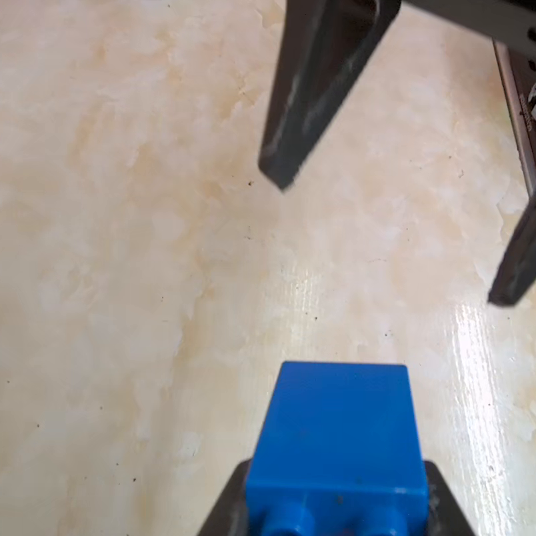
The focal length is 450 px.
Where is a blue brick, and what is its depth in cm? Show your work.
Location: (337, 480)
Edges: (250, 466), (424, 471)
Size in pixels = sqrt((424 - 250)**2 + (471 - 466)**2) = 174 px
Actual size ~ 3.1 cm
Depth = focal length * actual size / size in pixels = 450 * 3.1 / 174 = 8.0 cm
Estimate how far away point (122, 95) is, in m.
0.387
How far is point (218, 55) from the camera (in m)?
0.421
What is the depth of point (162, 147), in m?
0.361
